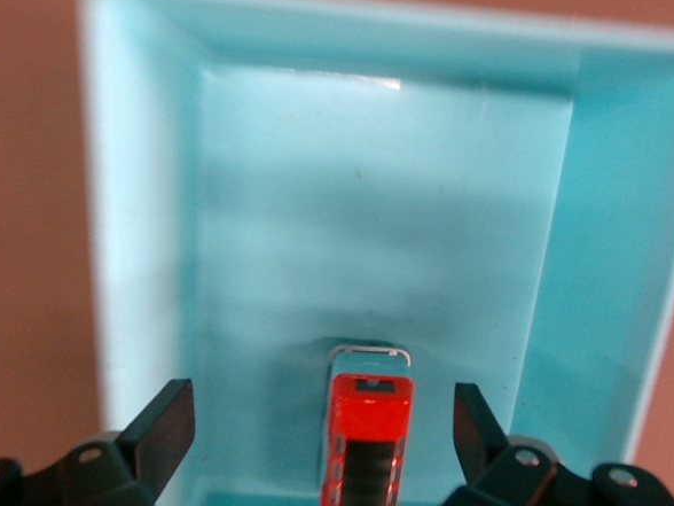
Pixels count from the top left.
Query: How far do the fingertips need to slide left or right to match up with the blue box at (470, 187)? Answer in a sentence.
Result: I need to move sideways to line up with the blue box, and the move is 8.2 centimeters right.
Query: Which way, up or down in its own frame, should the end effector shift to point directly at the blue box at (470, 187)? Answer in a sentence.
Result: In the gripper's own frame, the vertical direction toward the blue box at (470, 187) is up.
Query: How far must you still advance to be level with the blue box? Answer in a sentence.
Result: Along the gripper's pointing direction, the blue box lies ahead of the fingertips by 12.0 centimeters.
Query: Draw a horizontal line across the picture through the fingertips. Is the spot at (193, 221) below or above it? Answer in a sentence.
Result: The spot at (193, 221) appears above the fingertips in the picture.
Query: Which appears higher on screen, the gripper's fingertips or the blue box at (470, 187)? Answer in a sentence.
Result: In the photo, the blue box at (470, 187) appears higher than the gripper's fingertips.
